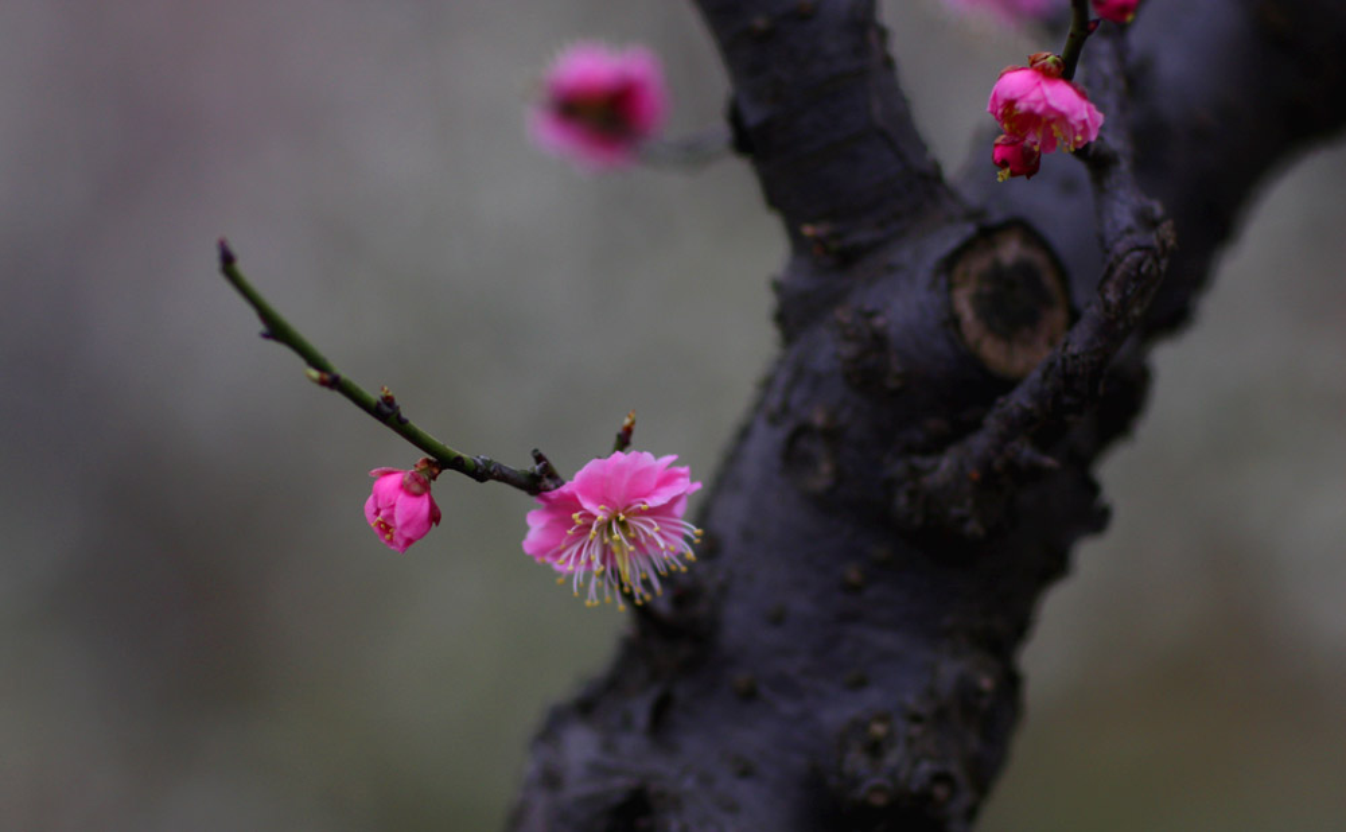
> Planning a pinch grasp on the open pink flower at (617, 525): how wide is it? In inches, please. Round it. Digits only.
1
